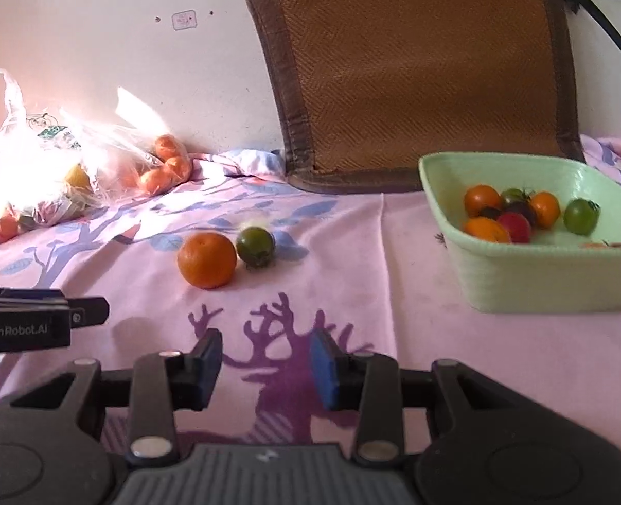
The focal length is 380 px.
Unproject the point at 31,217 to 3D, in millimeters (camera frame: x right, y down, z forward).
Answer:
(-333, -42, 373)

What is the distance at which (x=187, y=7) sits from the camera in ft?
1.312

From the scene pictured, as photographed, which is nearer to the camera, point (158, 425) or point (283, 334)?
point (158, 425)

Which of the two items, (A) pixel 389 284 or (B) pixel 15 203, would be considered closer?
(A) pixel 389 284

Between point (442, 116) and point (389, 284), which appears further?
point (442, 116)

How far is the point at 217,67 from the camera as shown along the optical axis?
1.449ft

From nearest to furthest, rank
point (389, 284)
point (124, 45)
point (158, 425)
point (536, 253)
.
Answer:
1. point (158, 425)
2. point (536, 253)
3. point (389, 284)
4. point (124, 45)

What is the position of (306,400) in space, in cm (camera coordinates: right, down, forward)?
(-0.1, 6.9, 16.9)

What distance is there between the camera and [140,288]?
0.258 m

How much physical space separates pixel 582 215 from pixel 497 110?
0.657 ft

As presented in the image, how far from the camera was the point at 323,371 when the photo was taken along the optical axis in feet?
0.341

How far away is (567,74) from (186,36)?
48.5cm

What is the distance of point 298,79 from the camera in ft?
1.411

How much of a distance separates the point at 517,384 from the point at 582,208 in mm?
179

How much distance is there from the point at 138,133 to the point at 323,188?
0.256 meters

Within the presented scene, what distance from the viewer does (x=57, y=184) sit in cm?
39.7

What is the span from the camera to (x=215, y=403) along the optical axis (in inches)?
6.68

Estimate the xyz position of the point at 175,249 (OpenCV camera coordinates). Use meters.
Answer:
(-0.110, -0.002, 0.303)

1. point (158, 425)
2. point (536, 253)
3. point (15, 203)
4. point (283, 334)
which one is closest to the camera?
point (158, 425)

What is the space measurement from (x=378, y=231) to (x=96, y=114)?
1.514 feet

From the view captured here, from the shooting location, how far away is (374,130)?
1.458ft

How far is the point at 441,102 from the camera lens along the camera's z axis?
1.341ft

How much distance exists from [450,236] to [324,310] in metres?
0.085
